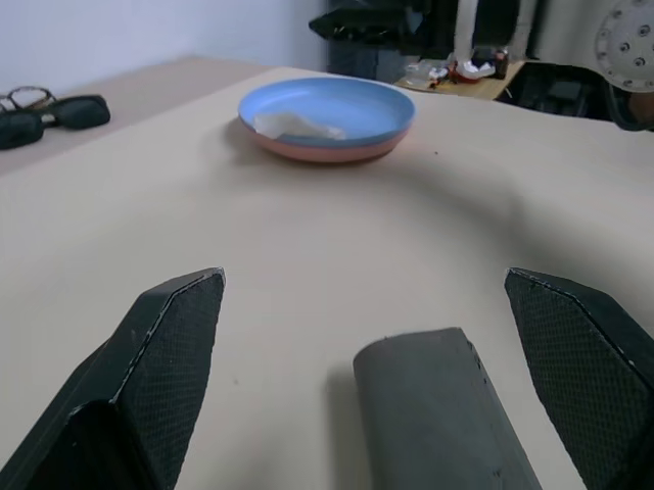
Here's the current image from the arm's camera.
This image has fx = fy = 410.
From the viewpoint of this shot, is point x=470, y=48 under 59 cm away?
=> yes
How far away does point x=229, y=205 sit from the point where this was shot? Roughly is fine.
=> around 35 cm
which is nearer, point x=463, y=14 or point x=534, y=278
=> point x=534, y=278
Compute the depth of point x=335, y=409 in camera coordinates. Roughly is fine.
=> around 20 cm
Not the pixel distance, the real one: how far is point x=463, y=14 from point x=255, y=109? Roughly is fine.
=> around 28 cm
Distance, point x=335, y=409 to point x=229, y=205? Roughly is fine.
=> around 21 cm
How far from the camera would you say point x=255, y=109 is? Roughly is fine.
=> around 48 cm
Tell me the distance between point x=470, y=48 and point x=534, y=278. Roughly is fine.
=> around 23 cm
